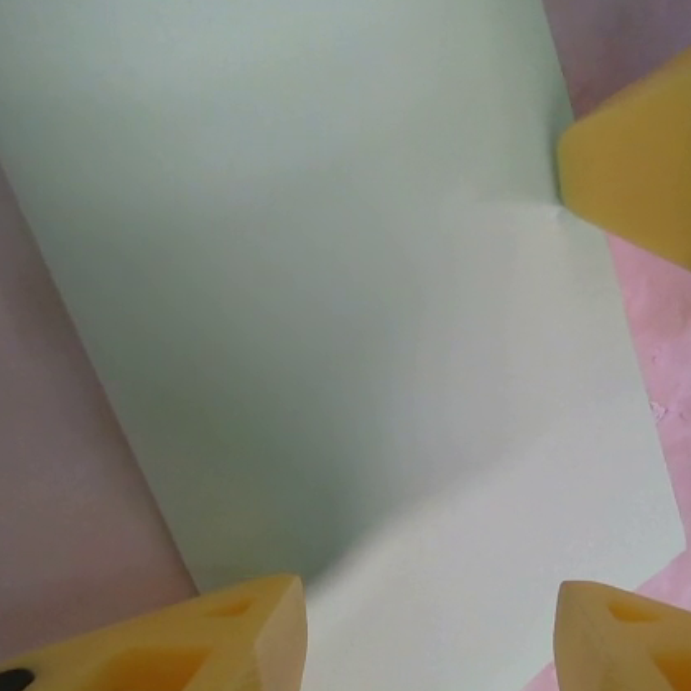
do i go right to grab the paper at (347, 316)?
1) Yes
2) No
2) No

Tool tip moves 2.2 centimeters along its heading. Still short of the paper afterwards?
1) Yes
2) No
1) Yes

